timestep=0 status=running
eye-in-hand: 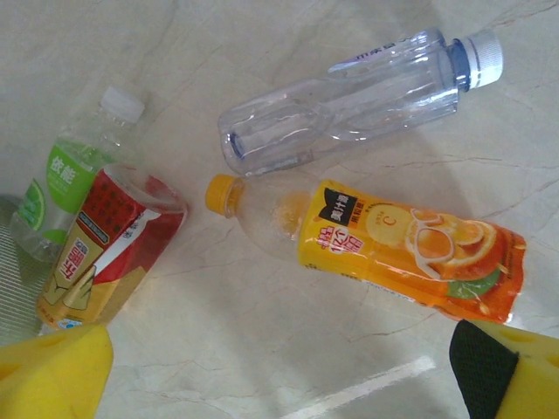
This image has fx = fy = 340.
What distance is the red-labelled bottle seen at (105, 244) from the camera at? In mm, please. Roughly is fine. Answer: 255 millimetres.
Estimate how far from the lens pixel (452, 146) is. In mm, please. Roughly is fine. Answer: 243 millimetres.
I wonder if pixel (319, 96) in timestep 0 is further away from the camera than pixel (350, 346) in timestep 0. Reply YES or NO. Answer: NO.
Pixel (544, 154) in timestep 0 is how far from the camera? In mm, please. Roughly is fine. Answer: 227 millimetres.
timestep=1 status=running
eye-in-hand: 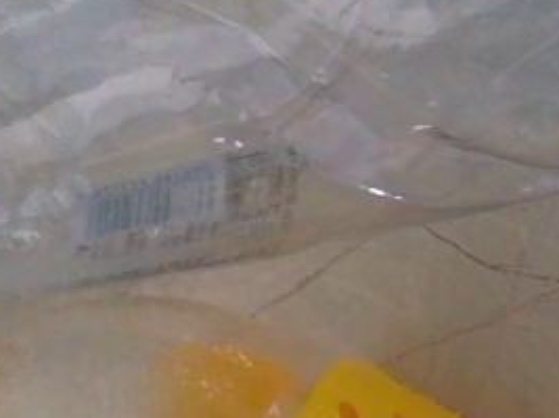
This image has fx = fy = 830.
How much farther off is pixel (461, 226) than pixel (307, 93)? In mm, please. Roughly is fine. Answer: 37 millimetres.
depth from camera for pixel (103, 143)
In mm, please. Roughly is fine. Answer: 110 millimetres.
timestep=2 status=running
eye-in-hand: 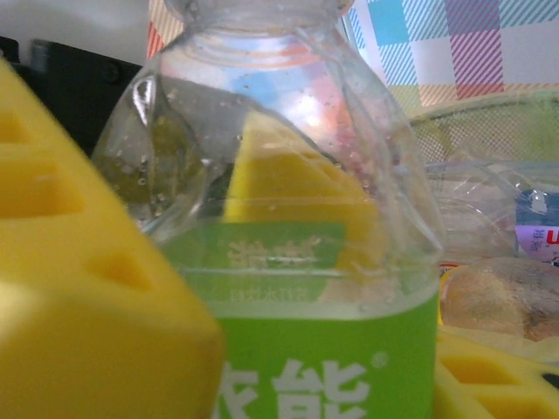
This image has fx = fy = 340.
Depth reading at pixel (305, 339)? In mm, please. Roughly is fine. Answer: 48 millimetres.
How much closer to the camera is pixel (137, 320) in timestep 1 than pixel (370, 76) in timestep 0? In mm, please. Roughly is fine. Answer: 97 millimetres.
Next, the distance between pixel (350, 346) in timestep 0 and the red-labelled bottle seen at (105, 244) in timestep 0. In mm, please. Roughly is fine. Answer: 203 millimetres.
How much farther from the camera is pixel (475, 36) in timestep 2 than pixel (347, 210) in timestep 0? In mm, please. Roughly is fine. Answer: 344 millimetres.
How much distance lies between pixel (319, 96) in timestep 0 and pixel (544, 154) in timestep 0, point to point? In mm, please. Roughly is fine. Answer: 155 millimetres.
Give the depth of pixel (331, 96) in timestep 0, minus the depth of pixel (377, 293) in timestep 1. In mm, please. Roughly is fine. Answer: 83 millimetres.
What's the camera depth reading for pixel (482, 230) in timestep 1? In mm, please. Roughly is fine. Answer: 135 millimetres.
